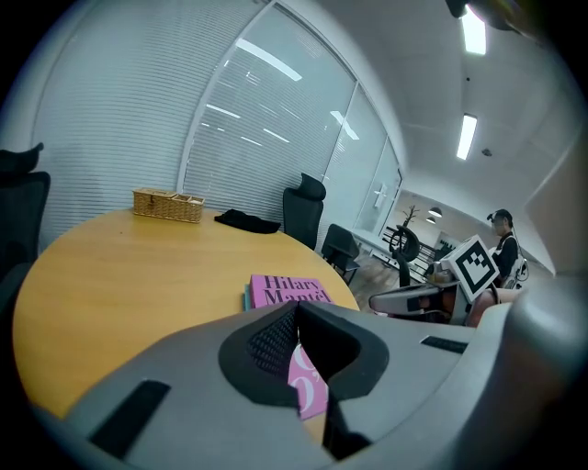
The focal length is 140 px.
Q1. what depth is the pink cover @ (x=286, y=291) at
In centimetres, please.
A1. Its depth is about 25.0 cm.

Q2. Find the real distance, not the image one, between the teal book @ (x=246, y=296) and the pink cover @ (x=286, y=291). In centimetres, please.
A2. Around 8.3 cm, point to point.

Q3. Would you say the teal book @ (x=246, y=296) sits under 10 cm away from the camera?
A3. No

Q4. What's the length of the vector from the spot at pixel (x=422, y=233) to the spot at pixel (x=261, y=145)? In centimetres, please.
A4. Roughly 456.0 cm in a straight line.

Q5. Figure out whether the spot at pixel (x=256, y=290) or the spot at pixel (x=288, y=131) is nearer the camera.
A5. I'd say the spot at pixel (x=256, y=290).

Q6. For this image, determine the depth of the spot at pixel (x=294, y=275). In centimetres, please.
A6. Approximately 43.1 cm.

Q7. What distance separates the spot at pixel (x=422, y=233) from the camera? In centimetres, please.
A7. The camera is 317.2 cm from the spot at pixel (x=422, y=233).

